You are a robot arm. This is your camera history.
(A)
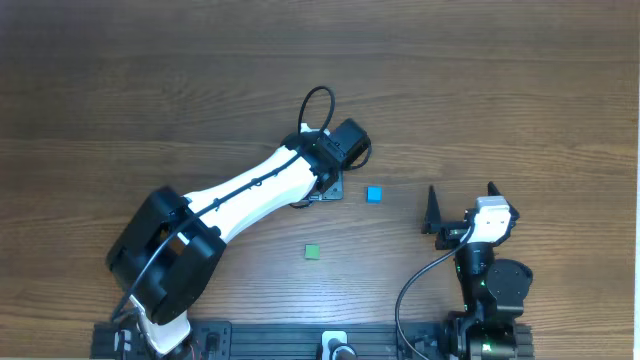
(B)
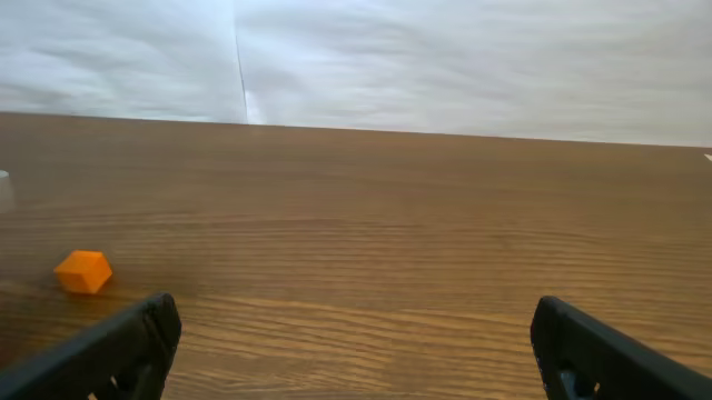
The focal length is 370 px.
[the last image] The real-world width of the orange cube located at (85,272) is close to 4 centimeters.
